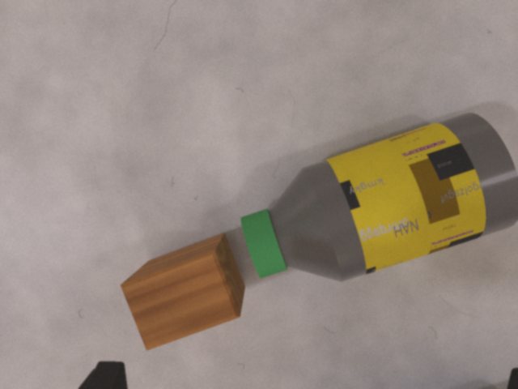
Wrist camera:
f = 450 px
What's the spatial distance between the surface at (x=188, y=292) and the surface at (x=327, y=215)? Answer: 6.7 centimeters.
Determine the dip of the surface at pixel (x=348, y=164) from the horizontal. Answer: 59°.
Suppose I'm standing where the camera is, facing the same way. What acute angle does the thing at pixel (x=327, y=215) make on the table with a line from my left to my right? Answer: 19°.
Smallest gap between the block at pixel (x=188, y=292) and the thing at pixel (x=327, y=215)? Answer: 1.2 centimeters.
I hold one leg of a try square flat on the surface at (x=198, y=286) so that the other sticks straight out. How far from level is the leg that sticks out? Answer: 90°.
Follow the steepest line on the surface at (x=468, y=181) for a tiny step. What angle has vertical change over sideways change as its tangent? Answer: 5°.
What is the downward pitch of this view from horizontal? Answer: 85°.
